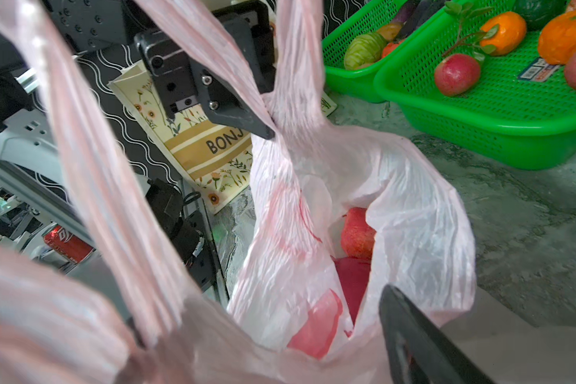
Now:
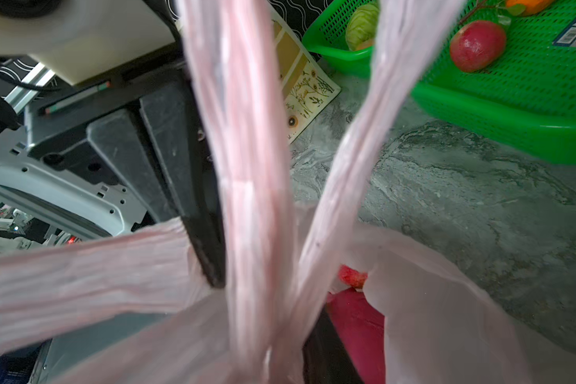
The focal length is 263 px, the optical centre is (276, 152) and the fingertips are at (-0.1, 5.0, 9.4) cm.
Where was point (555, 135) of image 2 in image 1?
[519, 137]
